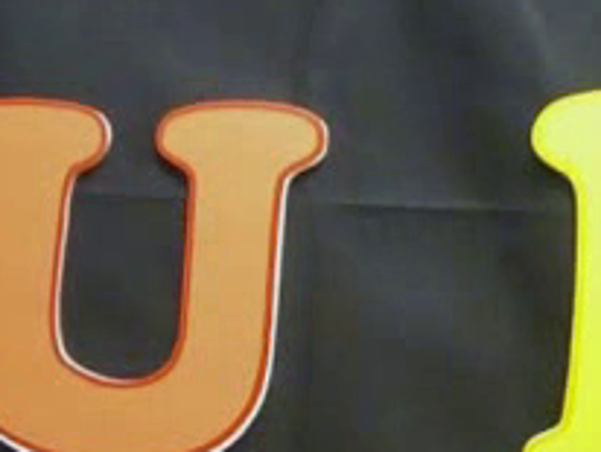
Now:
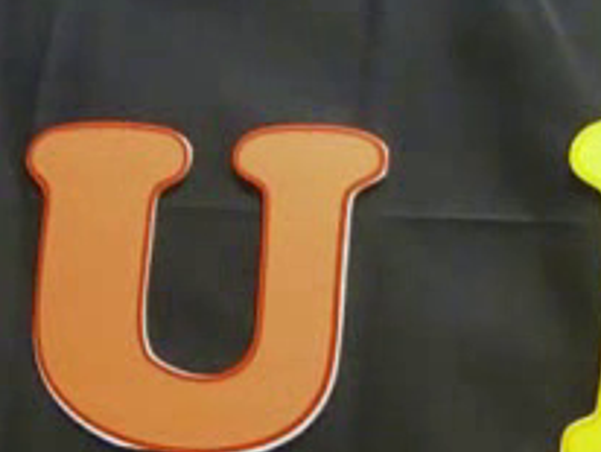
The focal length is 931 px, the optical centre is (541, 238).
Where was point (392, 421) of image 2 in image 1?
[332, 432]
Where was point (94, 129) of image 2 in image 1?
[8, 108]
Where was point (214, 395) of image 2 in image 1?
[135, 402]
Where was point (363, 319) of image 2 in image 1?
[299, 318]
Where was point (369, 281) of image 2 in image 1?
[306, 276]
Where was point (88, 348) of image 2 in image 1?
out of view
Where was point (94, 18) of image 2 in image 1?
out of view
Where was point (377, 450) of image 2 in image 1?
out of view
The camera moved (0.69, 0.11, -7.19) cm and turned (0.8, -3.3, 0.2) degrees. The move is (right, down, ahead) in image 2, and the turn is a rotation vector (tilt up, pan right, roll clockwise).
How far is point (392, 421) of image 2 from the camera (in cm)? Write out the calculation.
Match in image 1: (332, 432)
Lens distortion: too large to triangulate
Estimated depth ≈ 65.5 cm
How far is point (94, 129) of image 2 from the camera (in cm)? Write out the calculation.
Match in image 1: (8, 108)
Lens distortion: too large to triangulate
Estimated depth ≈ 70.8 cm
